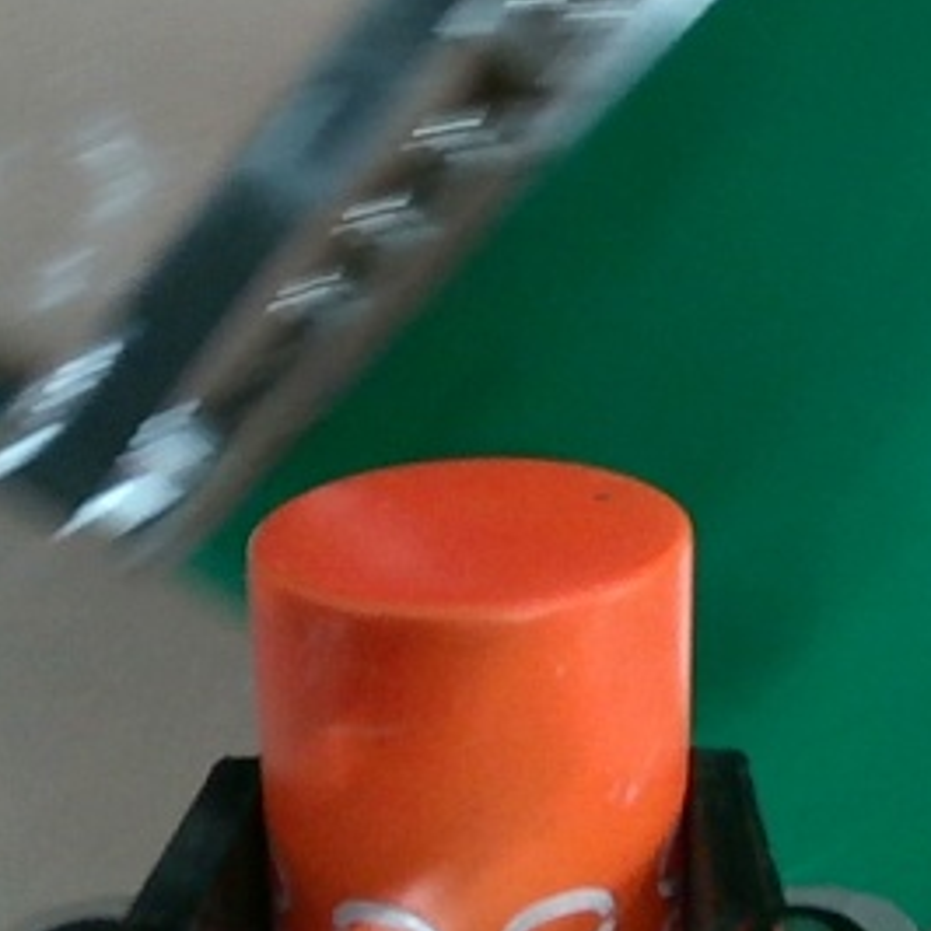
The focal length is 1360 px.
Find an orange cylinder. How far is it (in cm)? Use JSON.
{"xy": [467, 621], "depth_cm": 11.4}
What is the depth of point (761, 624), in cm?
21.1
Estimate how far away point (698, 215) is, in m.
0.186
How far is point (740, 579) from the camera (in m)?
0.207
